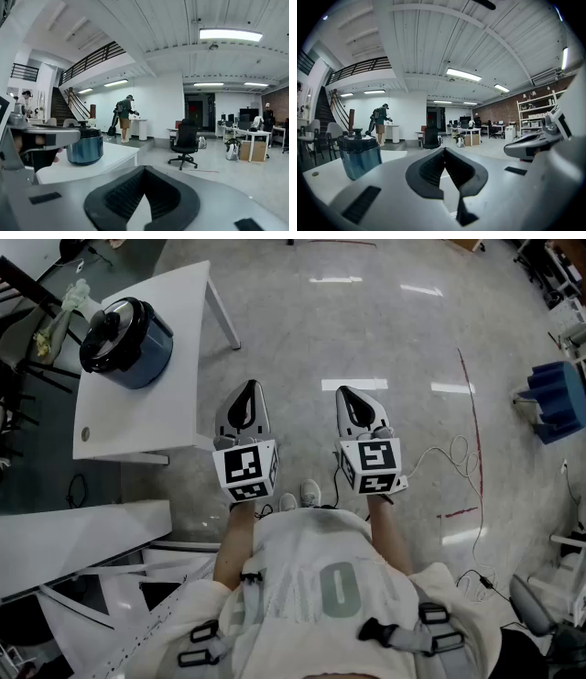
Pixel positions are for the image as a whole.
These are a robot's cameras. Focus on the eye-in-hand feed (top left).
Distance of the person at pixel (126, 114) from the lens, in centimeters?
~288.4 cm
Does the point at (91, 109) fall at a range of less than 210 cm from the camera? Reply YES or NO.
NO
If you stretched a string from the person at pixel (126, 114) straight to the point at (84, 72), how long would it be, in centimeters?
~271.6 cm
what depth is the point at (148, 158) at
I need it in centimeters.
~241.7 cm
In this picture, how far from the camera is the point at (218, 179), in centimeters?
~125.8 cm
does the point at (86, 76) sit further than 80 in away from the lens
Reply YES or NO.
YES
